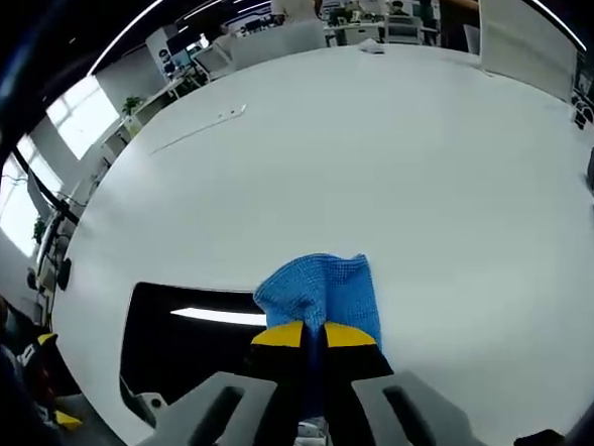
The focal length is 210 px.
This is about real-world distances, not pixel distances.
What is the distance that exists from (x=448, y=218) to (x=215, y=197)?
0.811 feet

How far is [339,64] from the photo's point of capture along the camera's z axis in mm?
458

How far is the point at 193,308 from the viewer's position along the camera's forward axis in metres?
0.159

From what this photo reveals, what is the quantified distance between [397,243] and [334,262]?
66 mm

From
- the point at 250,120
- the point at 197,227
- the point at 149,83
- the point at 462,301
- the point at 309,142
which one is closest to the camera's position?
the point at 462,301

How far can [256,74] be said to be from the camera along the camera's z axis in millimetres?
582

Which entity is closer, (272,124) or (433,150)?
(433,150)

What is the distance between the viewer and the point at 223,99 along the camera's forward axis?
0.487m

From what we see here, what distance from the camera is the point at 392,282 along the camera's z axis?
0.451 ft

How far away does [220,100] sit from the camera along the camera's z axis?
1.607ft

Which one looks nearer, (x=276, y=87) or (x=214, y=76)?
(x=276, y=87)

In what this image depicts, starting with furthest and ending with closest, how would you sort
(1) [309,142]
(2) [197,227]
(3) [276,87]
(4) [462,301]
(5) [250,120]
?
1. (3) [276,87]
2. (5) [250,120]
3. (1) [309,142]
4. (2) [197,227]
5. (4) [462,301]

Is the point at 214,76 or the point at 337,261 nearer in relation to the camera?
the point at 337,261

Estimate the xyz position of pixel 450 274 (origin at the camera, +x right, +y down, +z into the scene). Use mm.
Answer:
(115, 38, 126)

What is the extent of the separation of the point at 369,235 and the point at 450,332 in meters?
0.100

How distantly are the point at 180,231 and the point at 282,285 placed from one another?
173 mm

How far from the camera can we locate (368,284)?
0.117 metres

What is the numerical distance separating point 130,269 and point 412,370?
1.066 ft

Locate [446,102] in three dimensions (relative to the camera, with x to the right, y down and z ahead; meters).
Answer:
(0.256, -0.212, 0.256)

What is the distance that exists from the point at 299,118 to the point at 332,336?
0.299 m

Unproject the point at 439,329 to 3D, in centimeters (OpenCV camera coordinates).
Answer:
(9.7, 7.2, 10.8)

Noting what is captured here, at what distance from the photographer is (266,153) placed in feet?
0.861

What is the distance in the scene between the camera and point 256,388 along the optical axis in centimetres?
5.2
